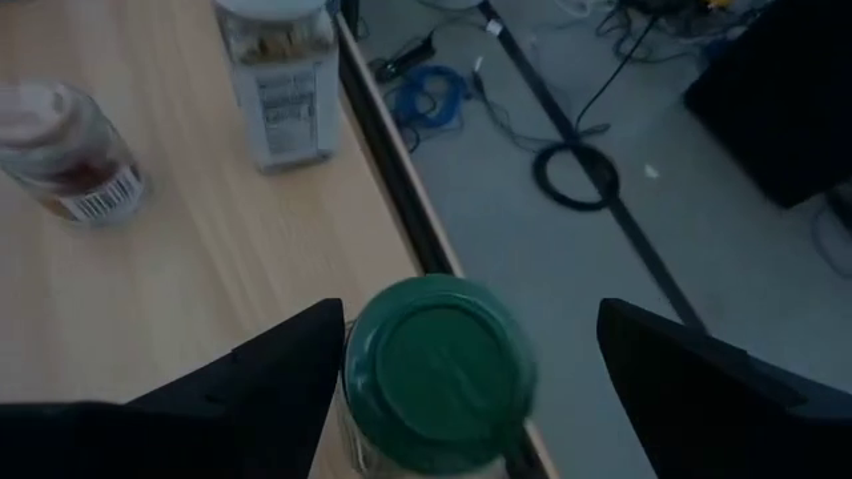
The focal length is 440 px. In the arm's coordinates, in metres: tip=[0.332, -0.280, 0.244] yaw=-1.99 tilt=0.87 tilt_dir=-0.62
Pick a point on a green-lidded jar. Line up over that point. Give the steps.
Green-lidded jar: pixel (439, 373)
Where the gripper would land: (471, 316)
Gap right in the picture ≈ -0.011 m
Gap up in the picture ≈ -0.016 m
Picture right, in the arm's axes = (cos(yaw), sin(yaw)) = (cos(-1.99), sin(-1.99)) = (-0.407, -0.913)
Picture up, in the arm's axes = (-sin(yaw), cos(yaw)) = (0.913, -0.407)
Move = gap right × picture right + gap up × picture up = -0.011 × (-0.407, -0.913) + (-0.016) × (0.913, -0.407) = (-0.010, 0.017) m
Target = tip + move = (0.332, -0.280) + (-0.010, 0.017) = (0.322, -0.263) m
Length of the move = √((-0.010)² + 0.017²) = 0.01972 m
Lined up already (within 0.02 m)? 0.01972 < 0.02, so yes
